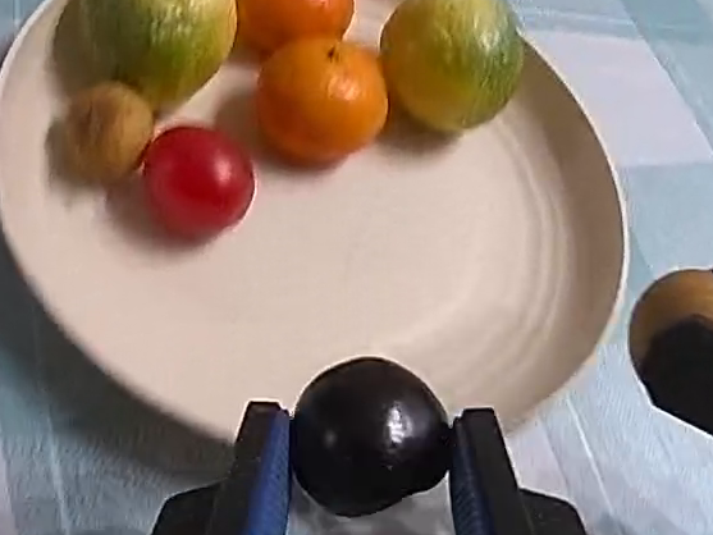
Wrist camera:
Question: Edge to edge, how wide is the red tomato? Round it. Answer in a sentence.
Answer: It's about 3 centimeters across.

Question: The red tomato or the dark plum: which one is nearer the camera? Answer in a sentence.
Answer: Pretty sure it's the dark plum.

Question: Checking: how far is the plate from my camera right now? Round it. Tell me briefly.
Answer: About 29 centimeters.

